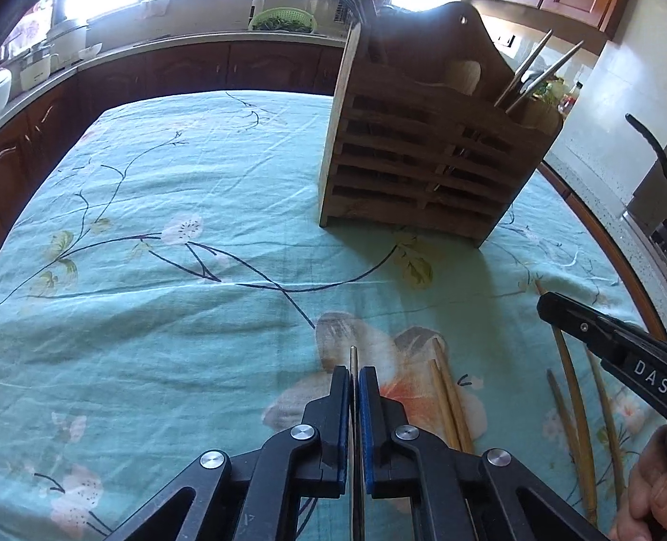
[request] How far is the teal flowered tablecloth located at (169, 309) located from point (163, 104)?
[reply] 38.3 cm or so.
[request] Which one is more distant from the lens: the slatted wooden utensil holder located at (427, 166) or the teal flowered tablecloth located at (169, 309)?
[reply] The slatted wooden utensil holder is farther.
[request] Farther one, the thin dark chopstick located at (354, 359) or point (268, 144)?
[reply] Probably point (268, 144).
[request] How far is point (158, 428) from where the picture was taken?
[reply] Around 11.2 cm.
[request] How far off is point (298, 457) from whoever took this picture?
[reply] Somewhere near 6.4 cm.
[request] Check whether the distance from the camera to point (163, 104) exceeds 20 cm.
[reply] Yes.
